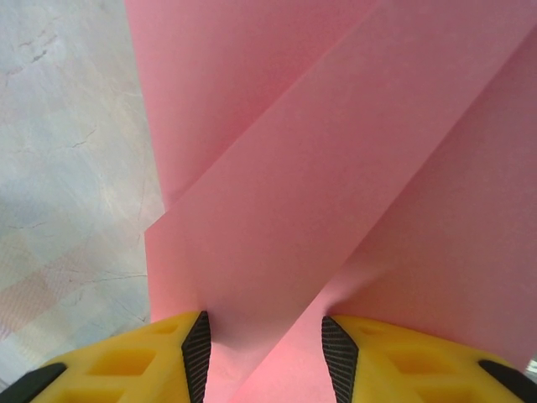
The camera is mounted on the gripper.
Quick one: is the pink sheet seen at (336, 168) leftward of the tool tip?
No
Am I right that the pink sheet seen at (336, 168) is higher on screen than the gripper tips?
Yes
